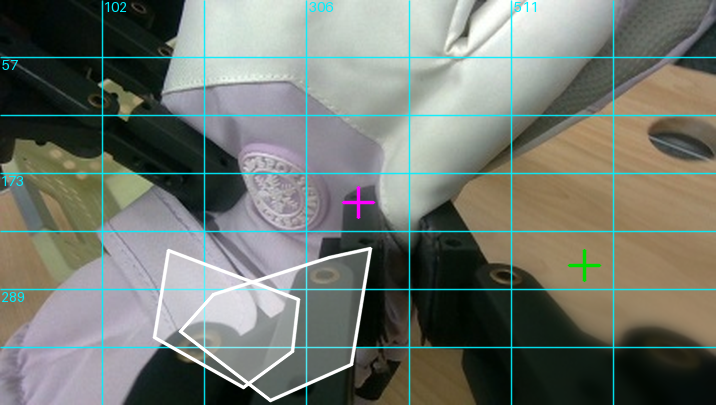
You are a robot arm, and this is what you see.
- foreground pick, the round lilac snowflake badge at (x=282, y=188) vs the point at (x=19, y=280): the round lilac snowflake badge at (x=282, y=188)
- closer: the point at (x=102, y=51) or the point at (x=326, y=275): the point at (x=326, y=275)
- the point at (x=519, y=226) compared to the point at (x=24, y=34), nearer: the point at (x=24, y=34)
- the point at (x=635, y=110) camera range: 31.4cm
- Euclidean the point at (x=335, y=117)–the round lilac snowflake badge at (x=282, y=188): 2.4cm
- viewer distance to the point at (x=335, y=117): 8.7cm
